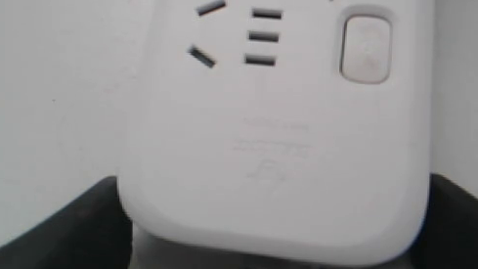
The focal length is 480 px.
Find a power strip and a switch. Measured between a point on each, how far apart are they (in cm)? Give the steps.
Power strip: at (278, 142), depth ≈ 9.9 cm
Switch: at (365, 65), depth ≈ 10.5 cm
Offset across the image ≈ 2.5 cm
Depth offset = 10.5 - 9.9 = 0.6 cm
Distance = √(offset across the image² + depth offset²) = √(2.5² + 0.6²) = 2.6 cm
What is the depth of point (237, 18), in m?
0.11
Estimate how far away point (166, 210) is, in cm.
9.6
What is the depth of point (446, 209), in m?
0.10
